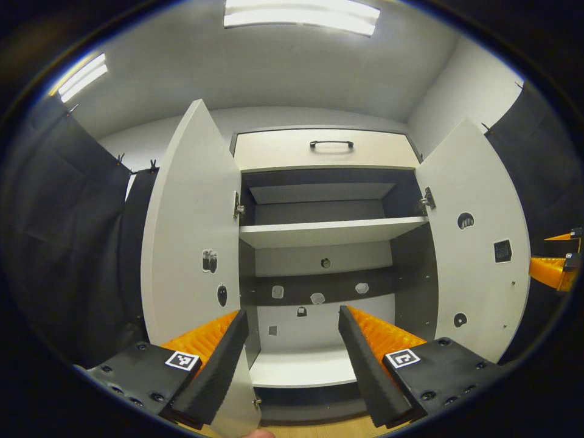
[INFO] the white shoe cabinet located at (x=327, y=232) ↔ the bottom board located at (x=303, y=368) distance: 511 mm
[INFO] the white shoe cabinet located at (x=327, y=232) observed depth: 492 mm
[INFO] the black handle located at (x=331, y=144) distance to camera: 512 mm
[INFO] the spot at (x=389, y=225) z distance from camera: 475 mm
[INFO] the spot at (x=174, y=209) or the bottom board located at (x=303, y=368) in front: The spot at (x=174, y=209)
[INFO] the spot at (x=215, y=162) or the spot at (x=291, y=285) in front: The spot at (x=215, y=162)
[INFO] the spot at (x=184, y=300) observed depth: 186 mm
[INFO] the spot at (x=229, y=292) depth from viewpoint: 343 mm
